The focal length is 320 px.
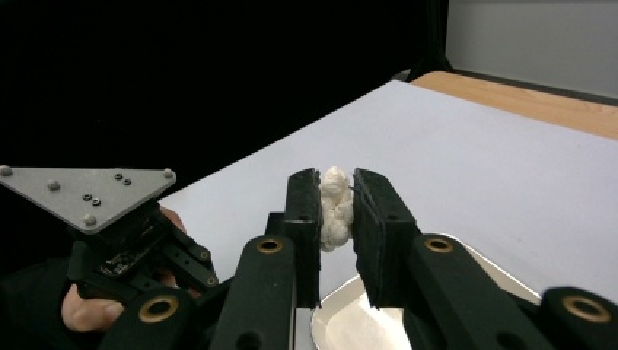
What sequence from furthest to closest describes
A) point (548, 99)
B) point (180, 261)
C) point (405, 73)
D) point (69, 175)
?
1. point (405, 73)
2. point (548, 99)
3. point (180, 261)
4. point (69, 175)

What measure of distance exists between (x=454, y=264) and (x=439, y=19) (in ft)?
4.177

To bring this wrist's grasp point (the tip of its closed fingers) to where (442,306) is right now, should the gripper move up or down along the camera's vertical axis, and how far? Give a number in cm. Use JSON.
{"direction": "down", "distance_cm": 1.6}

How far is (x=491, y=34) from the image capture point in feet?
3.421

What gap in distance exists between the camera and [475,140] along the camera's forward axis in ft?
1.296

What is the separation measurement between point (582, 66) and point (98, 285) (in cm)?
122.5

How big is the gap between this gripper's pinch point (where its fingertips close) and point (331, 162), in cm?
34.4

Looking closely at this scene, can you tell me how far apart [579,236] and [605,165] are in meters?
0.101

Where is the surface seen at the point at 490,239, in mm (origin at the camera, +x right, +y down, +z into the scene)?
(163, 58, 282)

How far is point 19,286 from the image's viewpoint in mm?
266

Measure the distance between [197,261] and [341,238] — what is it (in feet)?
0.566

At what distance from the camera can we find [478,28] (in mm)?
1066

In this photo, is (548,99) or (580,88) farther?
(580,88)

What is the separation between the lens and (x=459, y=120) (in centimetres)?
44.0

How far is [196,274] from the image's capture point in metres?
0.225

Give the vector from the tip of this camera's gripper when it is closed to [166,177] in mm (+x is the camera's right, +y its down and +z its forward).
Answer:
(-100, -5, 93)

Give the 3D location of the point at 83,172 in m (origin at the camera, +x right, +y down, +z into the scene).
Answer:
(-0.136, -0.001, 0.191)

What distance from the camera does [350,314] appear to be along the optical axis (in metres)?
0.267

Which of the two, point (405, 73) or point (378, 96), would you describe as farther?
point (405, 73)

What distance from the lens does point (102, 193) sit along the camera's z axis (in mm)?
186

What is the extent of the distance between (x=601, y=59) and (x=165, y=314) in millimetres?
1216

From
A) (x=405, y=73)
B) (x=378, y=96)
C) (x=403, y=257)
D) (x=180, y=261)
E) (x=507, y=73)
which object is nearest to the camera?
(x=403, y=257)

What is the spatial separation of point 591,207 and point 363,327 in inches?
8.88

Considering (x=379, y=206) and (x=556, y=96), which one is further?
(x=556, y=96)

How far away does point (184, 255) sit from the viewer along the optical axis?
0.230m

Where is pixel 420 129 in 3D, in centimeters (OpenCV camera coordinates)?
(16.1, -6.5, 45.4)

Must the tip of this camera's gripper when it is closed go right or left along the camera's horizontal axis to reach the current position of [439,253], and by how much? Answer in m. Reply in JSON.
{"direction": "right", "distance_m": 0.019}
